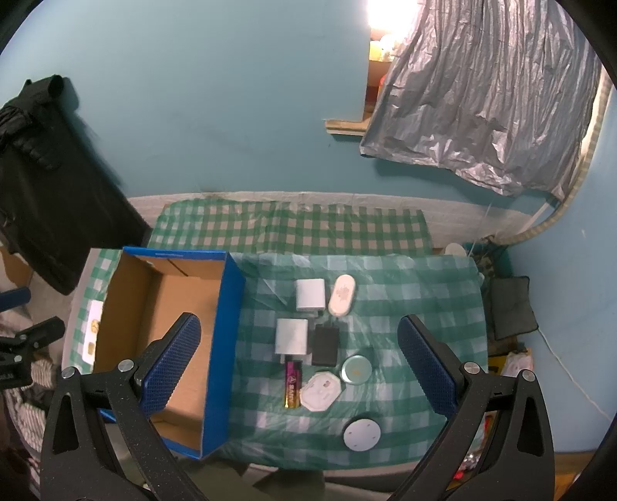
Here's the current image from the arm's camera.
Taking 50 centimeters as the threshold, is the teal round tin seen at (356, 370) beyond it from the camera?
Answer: no
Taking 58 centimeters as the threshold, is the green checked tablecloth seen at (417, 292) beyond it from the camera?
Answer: no
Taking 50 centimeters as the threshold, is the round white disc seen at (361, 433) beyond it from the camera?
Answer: no
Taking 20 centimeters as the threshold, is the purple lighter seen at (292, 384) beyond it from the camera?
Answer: yes
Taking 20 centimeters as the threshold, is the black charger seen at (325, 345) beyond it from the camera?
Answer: yes
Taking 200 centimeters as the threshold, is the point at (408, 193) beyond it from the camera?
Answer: no
